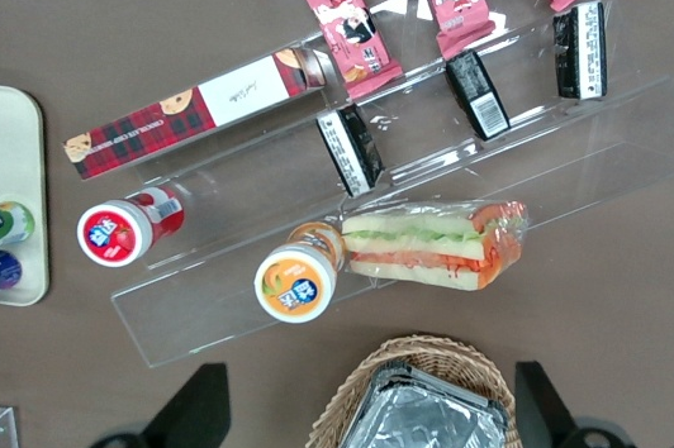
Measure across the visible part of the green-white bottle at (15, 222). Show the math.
Real size: about 4.7 cm
Endpoints: (15, 203), (15, 242)
Size in the image = 242 - 203 = 39 px
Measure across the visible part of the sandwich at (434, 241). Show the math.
Real size: about 5.5 cm
Endpoints: (434, 204), (434, 284)
Size in the image = 284 - 204 = 80 px
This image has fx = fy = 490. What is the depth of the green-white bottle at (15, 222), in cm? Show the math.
Depth = focal length * real size / size in the image = 490 * 4.7 / 39 = 59.1 cm
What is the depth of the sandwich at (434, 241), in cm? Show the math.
Depth = focal length * real size / size in the image = 490 * 5.5 / 80 = 33.7 cm
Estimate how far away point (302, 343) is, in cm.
60.7
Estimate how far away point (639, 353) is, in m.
0.591
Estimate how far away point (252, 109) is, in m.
0.438
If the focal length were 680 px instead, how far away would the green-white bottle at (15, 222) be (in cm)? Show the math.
Depth = focal length * real size / size in the image = 680 * 4.7 / 39 = 81.9 cm
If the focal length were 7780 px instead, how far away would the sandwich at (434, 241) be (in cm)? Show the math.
Depth = focal length * real size / size in the image = 7780 * 5.5 / 80 = 534.9 cm
